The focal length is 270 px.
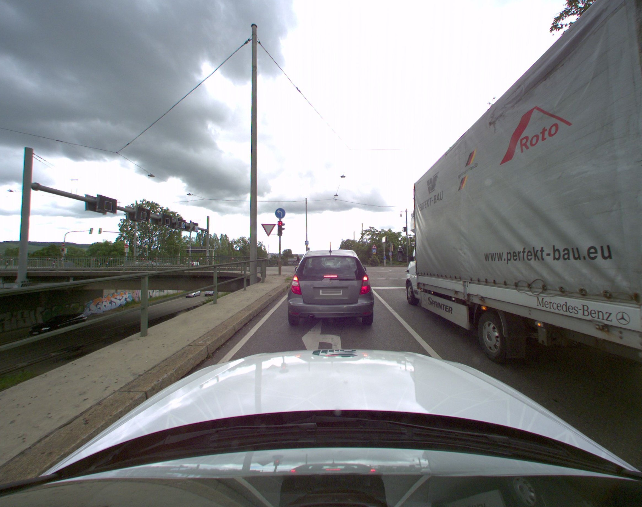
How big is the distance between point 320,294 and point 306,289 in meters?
0.32

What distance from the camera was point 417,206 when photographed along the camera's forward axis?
6005 millimetres

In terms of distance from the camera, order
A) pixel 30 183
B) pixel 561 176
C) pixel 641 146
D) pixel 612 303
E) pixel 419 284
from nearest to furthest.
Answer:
1. pixel 641 146
2. pixel 612 303
3. pixel 561 176
4. pixel 419 284
5. pixel 30 183

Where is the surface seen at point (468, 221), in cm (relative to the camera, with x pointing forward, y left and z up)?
(375, -214, 45)

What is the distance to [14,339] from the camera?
90.0ft

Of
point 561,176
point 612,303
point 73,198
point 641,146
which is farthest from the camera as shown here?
point 73,198

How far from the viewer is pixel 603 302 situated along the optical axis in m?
1.86

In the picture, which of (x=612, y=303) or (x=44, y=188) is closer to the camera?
(x=612, y=303)

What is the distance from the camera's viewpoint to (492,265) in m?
3.21

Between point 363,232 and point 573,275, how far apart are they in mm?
74753

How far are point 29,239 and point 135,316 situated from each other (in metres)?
24.0

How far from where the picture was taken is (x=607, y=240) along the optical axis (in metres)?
1.81

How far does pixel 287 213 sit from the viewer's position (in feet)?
51.6

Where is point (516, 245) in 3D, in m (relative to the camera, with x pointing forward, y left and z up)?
(2.76, -2.09, 0.08)

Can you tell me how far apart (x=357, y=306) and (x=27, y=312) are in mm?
42511

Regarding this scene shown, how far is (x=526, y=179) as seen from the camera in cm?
260

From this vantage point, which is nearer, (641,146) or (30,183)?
(641,146)

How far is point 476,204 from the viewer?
351 centimetres

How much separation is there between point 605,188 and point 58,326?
40.7 meters

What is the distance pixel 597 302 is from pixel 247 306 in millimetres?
6062

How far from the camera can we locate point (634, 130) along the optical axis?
1.63 metres

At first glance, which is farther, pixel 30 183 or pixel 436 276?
pixel 30 183

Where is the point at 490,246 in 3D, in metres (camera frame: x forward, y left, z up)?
(3.26, -2.14, 0.09)
